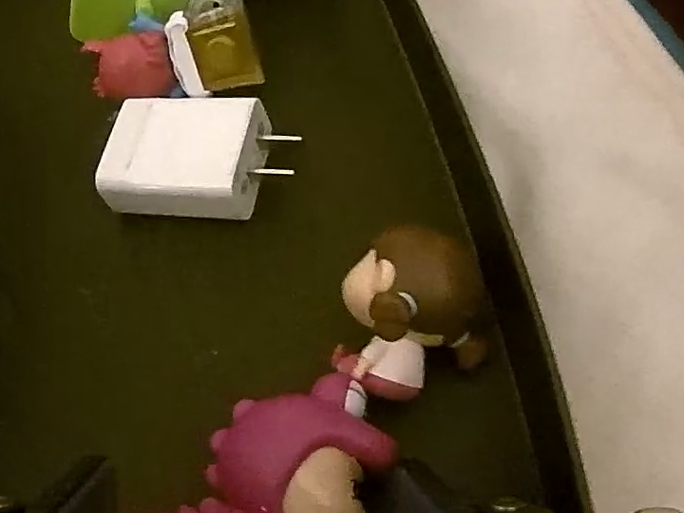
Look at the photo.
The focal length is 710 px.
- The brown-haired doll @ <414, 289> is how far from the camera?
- 15.4cm
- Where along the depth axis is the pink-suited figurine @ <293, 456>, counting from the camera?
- 14.5cm
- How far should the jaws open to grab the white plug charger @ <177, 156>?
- 4.9cm
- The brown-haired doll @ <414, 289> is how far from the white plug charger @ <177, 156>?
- 8.5cm
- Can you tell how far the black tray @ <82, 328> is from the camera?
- 20.8cm
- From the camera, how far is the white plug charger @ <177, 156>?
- 20.3cm
